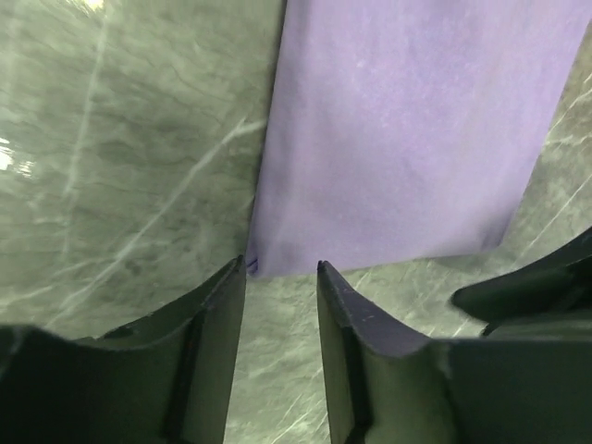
the surface at <441, 33> further than 80 mm from cam
Write 1 for yes and 0 for no.

1

How far apart are the surface at <293, 205> and the surface at <215, 126> in real space, point to point? Use mm. Leave out the unit.

54

Who's closer to the camera, the surface at <399, 21> or the surface at <180, 55>?

surface at <180, 55>

How far is the surface at <314, 198> from me, looking through this camera? Use mm. Leave out the unit.

187

I want to know how far the surface at <293, 205> is from the camera. Use mm. Leave out the unit.

182

What depth does the camera see the surface at <215, 126> at? Use mm. Leave out the unit.

155

